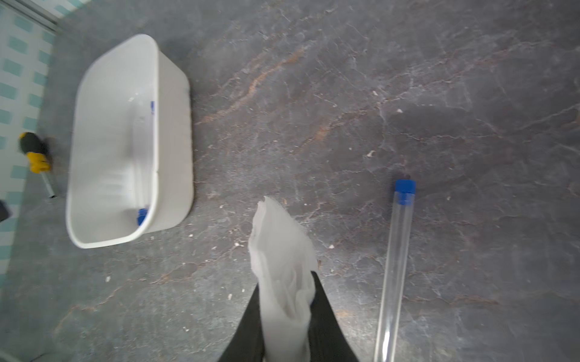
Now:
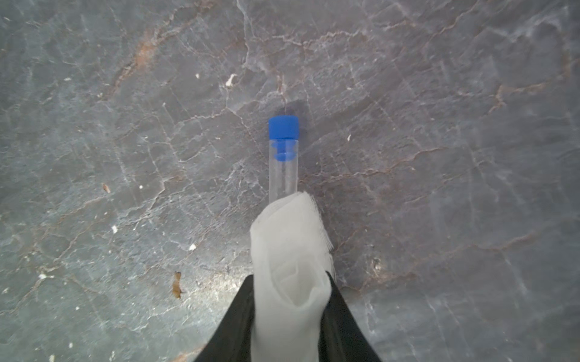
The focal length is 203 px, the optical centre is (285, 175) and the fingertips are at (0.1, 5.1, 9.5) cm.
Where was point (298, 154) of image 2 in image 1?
[413, 203]
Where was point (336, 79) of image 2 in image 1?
[442, 162]
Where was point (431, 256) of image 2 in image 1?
[513, 292]
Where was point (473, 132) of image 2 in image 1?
[548, 209]
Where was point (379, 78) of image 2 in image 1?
[473, 165]
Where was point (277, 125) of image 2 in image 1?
[401, 184]
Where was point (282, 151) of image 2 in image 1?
[403, 199]
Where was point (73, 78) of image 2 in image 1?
[278, 141]
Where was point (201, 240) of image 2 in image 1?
[338, 243]
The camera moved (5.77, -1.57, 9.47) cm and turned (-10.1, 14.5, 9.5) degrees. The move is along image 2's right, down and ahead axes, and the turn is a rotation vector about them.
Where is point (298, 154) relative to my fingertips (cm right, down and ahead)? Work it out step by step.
Match in image 1: (413, 203)
Lens distortion: small
With the camera's turn undone = (413, 203) rotated by (10.1, -14.5, -9.5) degrees = (350, 151)
Shift in x = 350 - 298 = 52 px
Pixels from centre = 350 - 285 = 65 px
Depth = (focal length * move right - pixels from centre * move ahead) / shift = (203 * 5.77 - 65 * 9.47) / 52 = (1171.31 - 615.55) / 52 = 555.76 / 52 = 10.7 cm
Right of the camera = (x - centre x) * depth / focal length = (298 - 285) * 10.7 / 203 = 0.7 cm
Down from the camera = (y - centre y) * depth / focal length = (154 - 175) * 10.7 / 203 = -1.1 cm
Offset = (right, down, depth) - fingertips = (0.7, -1.1, 10.7) - (0.1, 5.1, 9.5) = (0.6, -6.2, 1.2) cm
Would closing now pinch that exact spot? no
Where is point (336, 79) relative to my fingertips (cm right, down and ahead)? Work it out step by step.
Match in image 1: (442, 162)
Lens distortion: small
With the camera's turn undone = (442, 162) rotated by (10.1, -14.5, -9.5) degrees = (370, 110)
Shift in x = 370 - 336 = 34 px
Pixels from centre = 370 - 285 = 85 px
Depth = (focal length * move right - pixels from centre * move ahead) / shift = (203 * 5.77 - 85 * 9.47) / 34 = (1171.31 - 804.95) / 34 = 366.36 / 34 = 10.8 cm
Right of the camera: about 2.7 cm
Down from the camera: about -4.7 cm
Offset = (right, down, depth) - fingertips = (2.7, -4.7, 10.8) - (0.1, 5.1, 9.5) = (2.6, -9.8, 1.3) cm
Would closing now pinch that exact spot? no
